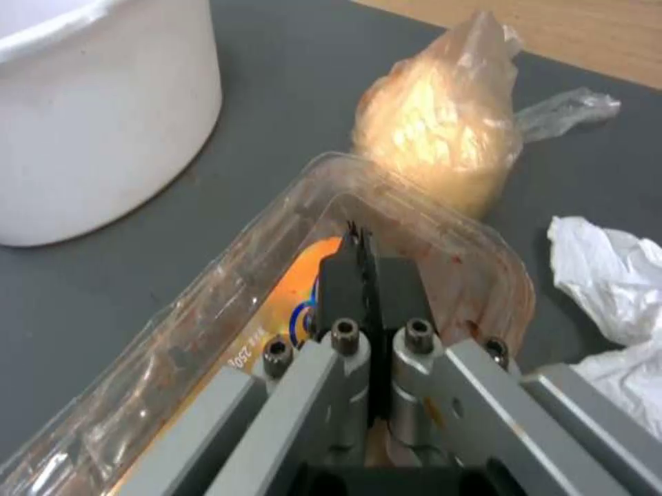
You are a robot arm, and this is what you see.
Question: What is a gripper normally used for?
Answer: It is used to grasp and hold objects so they can be moved.

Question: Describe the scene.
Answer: A gripper reaches over a clear plastic tray with reddish smears on a dark grey surface. Behind the tray is a tied clear plastic bag with something pale yellow inside, and a white round container stands at the left. A crumpled white tissue or similar material lies at the right.

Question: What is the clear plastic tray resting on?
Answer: A dark grey surface

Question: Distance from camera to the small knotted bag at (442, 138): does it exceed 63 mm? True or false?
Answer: true

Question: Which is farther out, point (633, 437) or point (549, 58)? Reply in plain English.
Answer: In this photo, of point (633, 437) and point (549, 58), the more distant one is point (549, 58).

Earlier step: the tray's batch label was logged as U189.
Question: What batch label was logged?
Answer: The logged batch label was U189.

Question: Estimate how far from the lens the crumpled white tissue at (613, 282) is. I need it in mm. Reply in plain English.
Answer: From the viewpoint of this photo, the crumpled white tissue at (613, 282) is 129 mm away.

